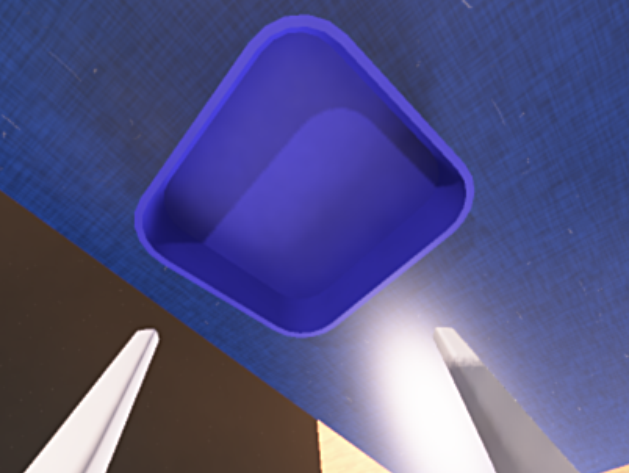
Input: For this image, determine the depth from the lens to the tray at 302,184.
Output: 0.270m
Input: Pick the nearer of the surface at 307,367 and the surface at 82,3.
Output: The surface at 82,3
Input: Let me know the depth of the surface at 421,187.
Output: 0.280m
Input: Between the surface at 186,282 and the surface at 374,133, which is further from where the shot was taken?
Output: The surface at 186,282
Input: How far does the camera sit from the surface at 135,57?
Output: 0.213m
